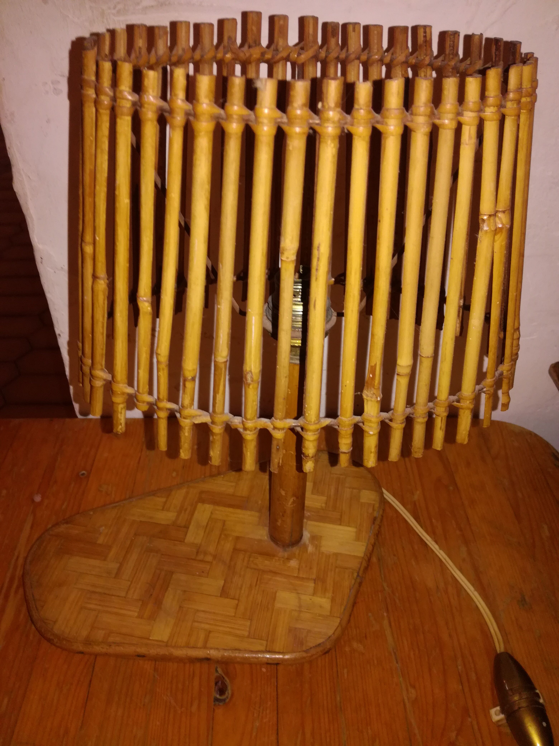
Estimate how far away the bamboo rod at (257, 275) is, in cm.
29.1
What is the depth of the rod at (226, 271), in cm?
29.2
